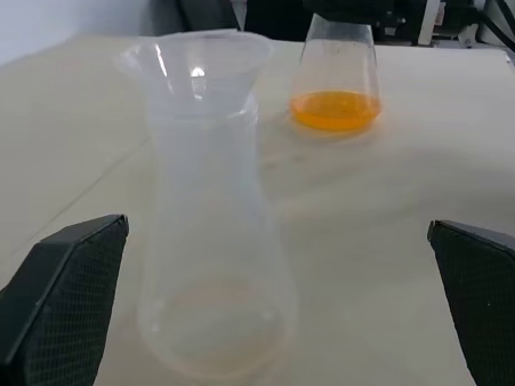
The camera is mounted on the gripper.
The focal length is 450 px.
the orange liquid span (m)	0.085
